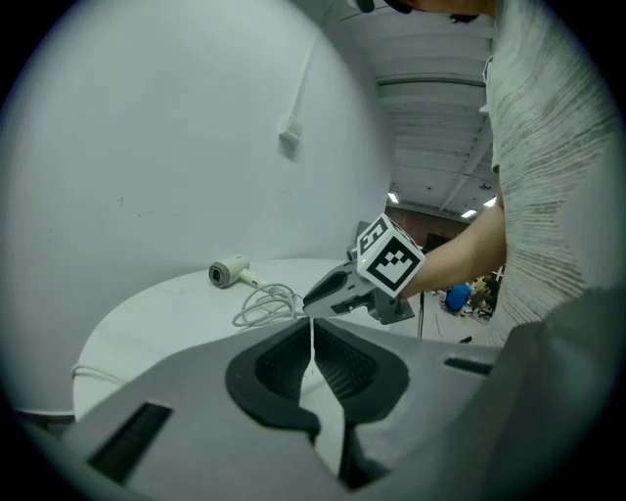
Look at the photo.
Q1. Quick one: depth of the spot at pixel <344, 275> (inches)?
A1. 9.5in from the camera.

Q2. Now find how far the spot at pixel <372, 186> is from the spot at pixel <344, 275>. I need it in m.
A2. About 1.494m.

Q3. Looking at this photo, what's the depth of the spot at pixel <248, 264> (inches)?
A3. Depth: 17.5in.

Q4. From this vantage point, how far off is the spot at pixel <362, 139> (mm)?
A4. 1018mm or so.

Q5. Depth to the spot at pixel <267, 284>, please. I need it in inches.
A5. Somewhere near 15.7in.

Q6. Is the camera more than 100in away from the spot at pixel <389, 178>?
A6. no

